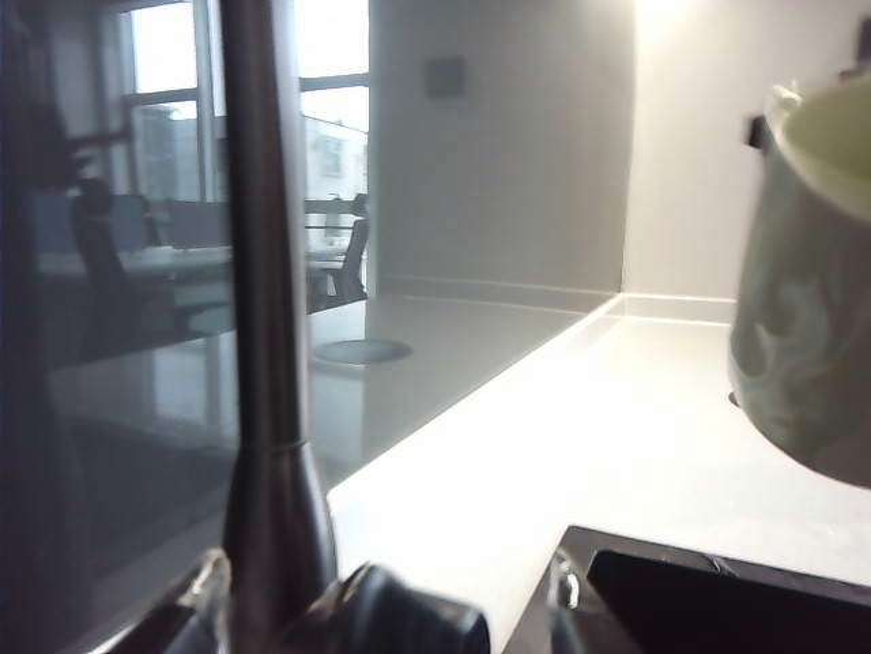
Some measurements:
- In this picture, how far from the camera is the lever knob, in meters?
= 0.147
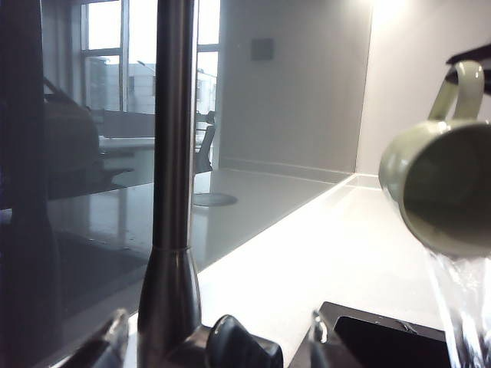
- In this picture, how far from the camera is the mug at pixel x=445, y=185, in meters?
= 0.285
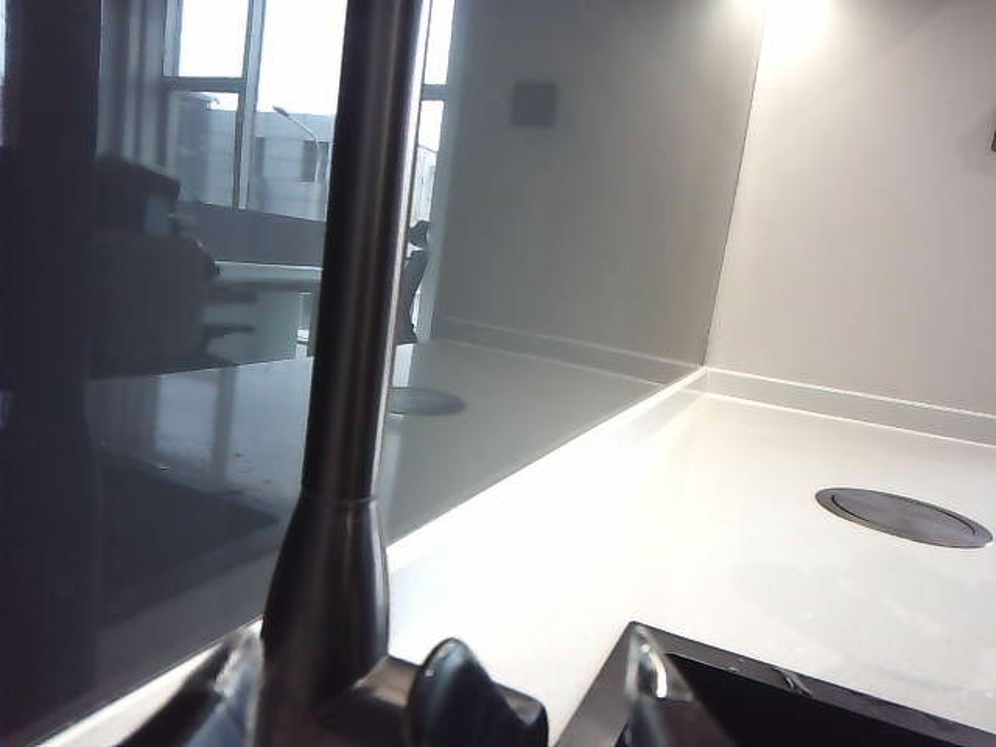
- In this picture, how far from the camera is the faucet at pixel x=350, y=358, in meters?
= 0.196
